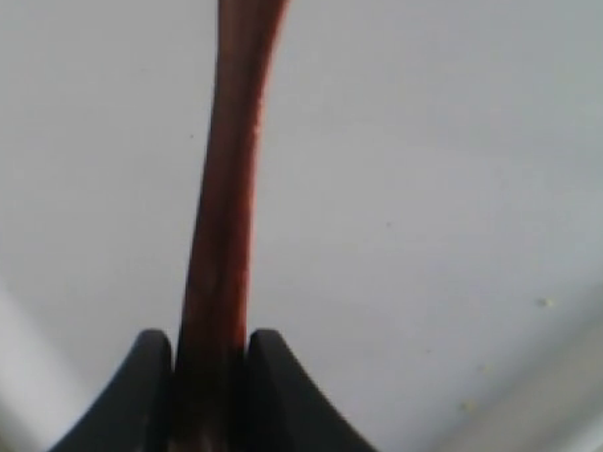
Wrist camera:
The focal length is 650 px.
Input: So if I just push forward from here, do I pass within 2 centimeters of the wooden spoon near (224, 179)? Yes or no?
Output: No.
